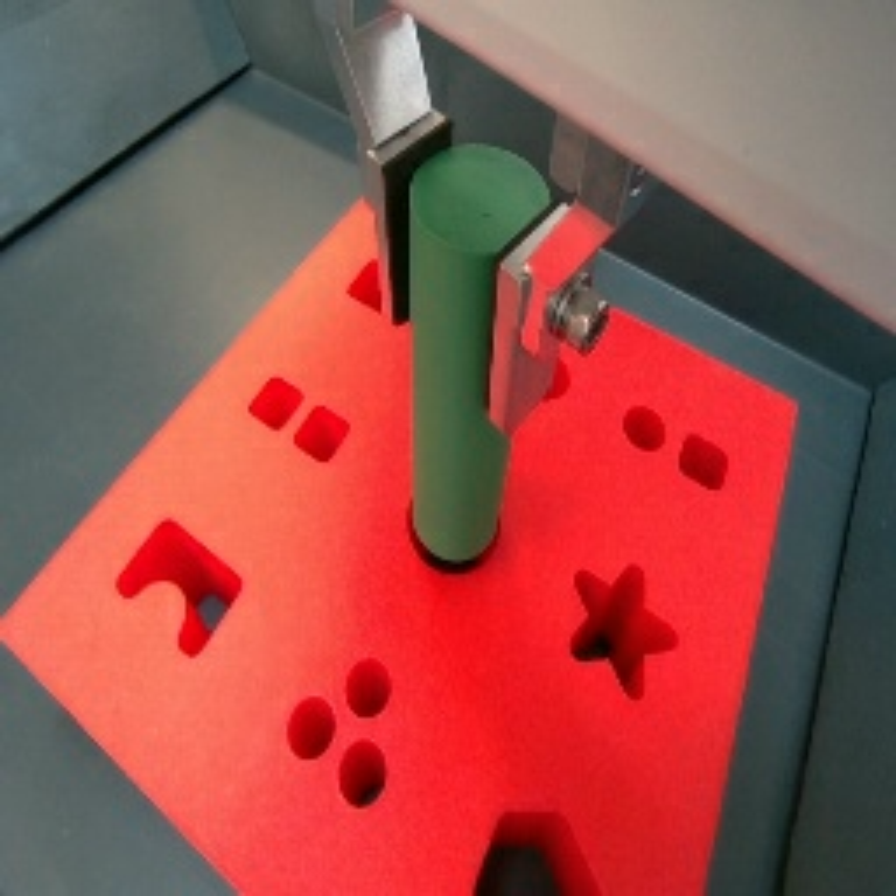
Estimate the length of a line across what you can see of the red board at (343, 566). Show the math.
Physical span ≈ 23.3 cm
Opposite edges: (122, 478), (736, 723)
Apparent span = √((736 − 122)² + (723 − 478)²) = 661 px
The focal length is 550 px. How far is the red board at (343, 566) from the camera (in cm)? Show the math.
Depth = focal length × physical span / apparent span = 550 × 23.3 / 661 = 19.4 cm
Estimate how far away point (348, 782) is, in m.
0.178
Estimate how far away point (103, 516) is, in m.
0.209
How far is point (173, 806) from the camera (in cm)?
16.3
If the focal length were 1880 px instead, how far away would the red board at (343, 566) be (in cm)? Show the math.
Depth = focal length × physical span / apparent span = 1880 × 23.3 / 661 = 66.3 cm
